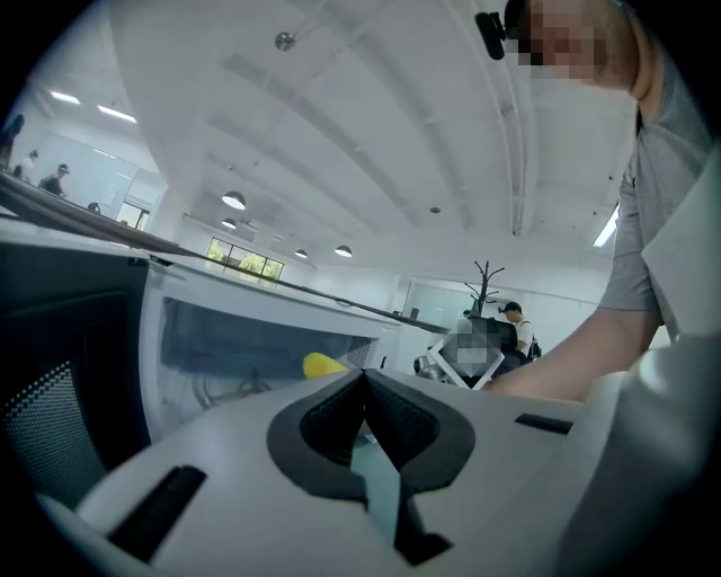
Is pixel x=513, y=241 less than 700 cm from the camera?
yes
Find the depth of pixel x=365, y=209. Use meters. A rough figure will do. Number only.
4.67
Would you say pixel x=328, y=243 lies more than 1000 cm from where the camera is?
no
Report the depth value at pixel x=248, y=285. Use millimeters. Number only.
141
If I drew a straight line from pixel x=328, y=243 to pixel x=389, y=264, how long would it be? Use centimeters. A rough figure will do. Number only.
280
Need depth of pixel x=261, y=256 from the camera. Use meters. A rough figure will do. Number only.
5.96
